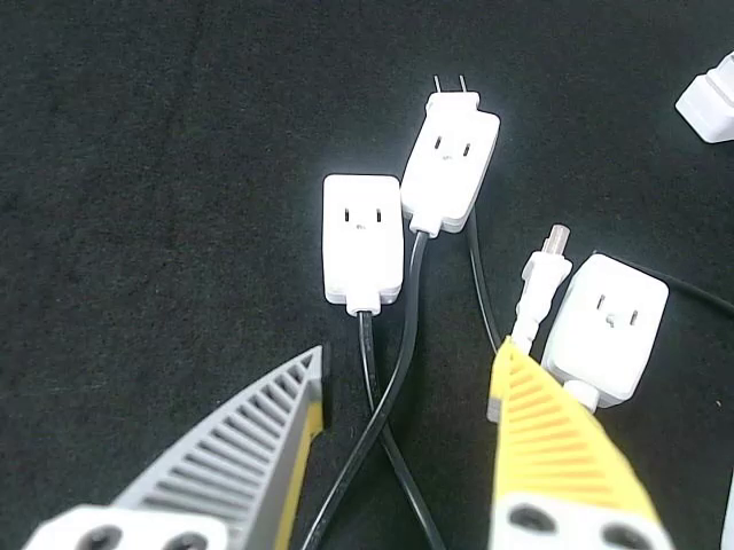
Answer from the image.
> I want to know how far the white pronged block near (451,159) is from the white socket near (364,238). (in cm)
5.0
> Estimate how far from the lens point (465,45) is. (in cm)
27.3
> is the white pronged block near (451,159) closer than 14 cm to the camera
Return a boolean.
false
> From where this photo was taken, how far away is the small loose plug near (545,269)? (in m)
0.190
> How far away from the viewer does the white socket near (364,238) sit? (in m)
0.190
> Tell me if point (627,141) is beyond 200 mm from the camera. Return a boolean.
true
